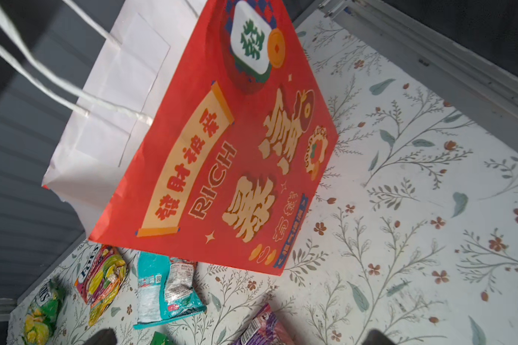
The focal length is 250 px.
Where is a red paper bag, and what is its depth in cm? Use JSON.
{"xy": [214, 195], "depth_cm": 20.0}
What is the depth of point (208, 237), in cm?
21.4
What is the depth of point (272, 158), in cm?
24.4
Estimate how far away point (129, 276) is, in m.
0.526
